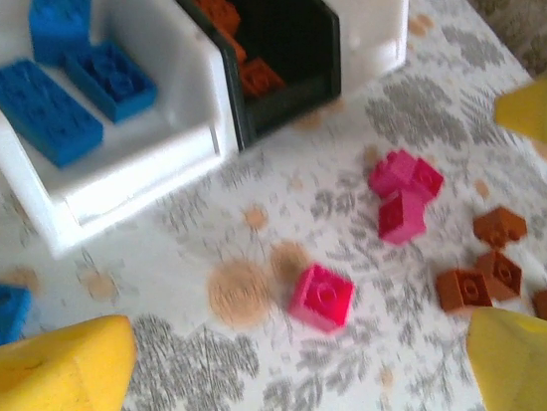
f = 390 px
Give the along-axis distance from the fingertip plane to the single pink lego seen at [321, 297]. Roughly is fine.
12 cm
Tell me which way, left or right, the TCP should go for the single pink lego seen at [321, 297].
Right
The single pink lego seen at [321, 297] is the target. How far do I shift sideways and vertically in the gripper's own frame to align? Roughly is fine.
Right 2 cm, down 9 cm
